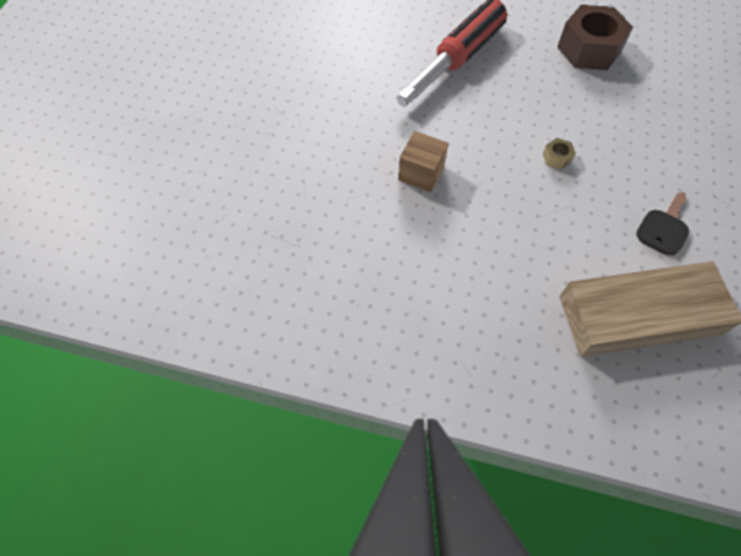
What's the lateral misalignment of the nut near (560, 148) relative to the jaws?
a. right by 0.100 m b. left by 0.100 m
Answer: a.
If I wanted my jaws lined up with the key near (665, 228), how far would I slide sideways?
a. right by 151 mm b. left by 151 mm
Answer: a.
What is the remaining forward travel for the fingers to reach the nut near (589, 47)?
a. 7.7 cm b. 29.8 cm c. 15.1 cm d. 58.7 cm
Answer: b.
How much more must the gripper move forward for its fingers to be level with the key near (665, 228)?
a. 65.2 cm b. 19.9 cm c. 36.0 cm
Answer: b.
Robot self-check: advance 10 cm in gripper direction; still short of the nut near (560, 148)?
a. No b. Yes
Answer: b.
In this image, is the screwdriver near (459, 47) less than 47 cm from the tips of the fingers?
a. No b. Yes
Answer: b.
